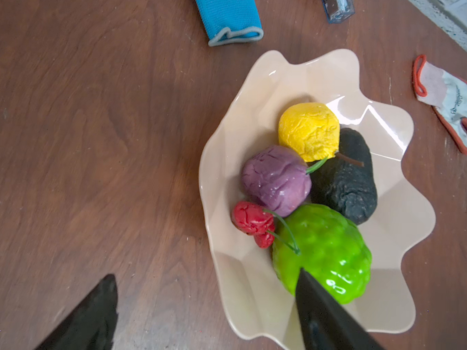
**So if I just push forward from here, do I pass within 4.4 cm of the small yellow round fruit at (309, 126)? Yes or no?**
no

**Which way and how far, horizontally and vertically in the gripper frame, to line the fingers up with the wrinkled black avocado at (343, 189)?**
Move 129 mm to the right and 43 mm down.

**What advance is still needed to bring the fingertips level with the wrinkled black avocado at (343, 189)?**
Approximately 117 mm.

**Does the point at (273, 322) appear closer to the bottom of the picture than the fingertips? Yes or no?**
Yes.

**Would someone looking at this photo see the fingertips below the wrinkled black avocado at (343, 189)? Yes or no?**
Yes.

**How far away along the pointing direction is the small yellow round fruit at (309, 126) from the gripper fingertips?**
Close to 131 mm.

